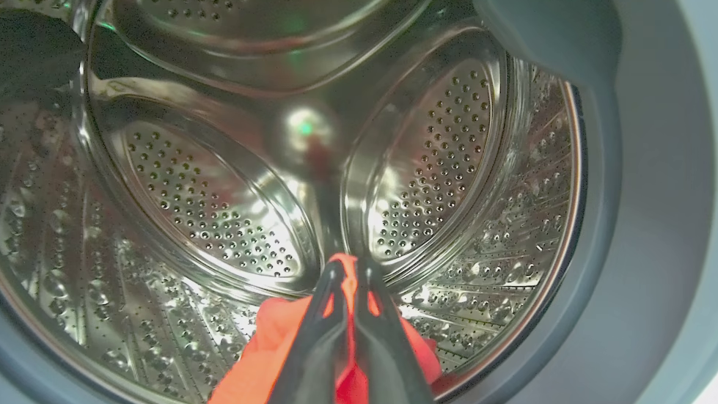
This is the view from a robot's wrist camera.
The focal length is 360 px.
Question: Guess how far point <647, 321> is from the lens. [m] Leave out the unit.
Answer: 0.114

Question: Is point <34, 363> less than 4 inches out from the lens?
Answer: No

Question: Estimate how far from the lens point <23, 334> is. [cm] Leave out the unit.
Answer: 18.9

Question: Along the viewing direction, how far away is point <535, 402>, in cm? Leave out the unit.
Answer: 16.1

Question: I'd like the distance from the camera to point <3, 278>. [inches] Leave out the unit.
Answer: 7.2

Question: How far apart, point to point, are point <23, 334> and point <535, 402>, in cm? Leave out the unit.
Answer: 27.5

